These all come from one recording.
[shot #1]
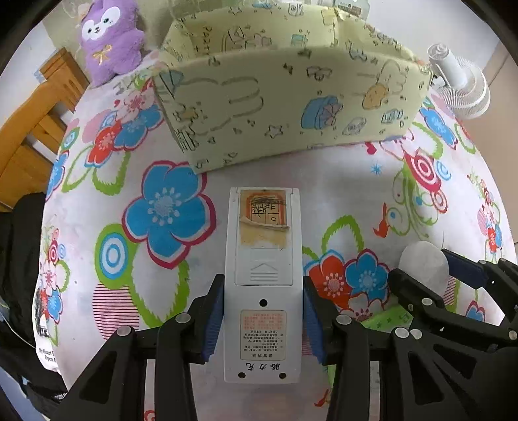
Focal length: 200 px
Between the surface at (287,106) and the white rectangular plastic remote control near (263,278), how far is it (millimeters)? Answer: My estimate is 102 mm.
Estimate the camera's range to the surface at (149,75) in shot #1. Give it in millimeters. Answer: Roughly 240 mm.
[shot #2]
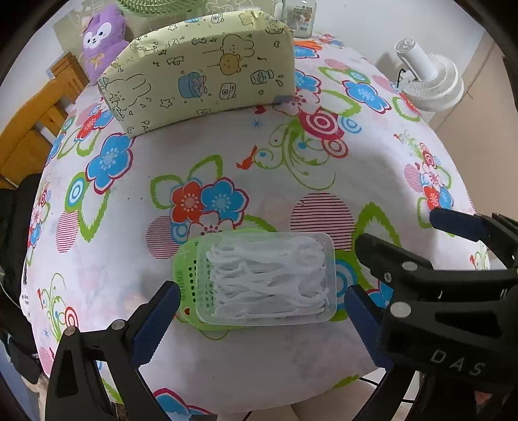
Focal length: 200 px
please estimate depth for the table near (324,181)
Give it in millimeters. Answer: Estimated at 173 mm.
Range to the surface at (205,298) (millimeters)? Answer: 130 mm.
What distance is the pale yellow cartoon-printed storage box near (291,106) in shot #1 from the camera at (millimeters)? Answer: I'd say 113 mm.
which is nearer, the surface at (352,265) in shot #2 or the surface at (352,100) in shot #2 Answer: The surface at (352,265) in shot #2 is nearer the lens.
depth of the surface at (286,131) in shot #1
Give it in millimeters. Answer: 134 mm.
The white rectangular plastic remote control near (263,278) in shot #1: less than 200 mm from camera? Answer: yes
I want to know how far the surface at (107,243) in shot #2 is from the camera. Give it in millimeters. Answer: The surface at (107,243) in shot #2 sits about 153 mm away.
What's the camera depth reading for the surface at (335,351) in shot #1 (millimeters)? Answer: 58 mm or so.
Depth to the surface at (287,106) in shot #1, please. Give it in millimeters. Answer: Looks like 112 mm.
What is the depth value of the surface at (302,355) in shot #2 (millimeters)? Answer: 128 mm.
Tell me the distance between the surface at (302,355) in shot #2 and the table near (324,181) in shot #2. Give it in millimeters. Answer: Around 150 mm.
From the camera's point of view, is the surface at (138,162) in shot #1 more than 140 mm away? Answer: yes
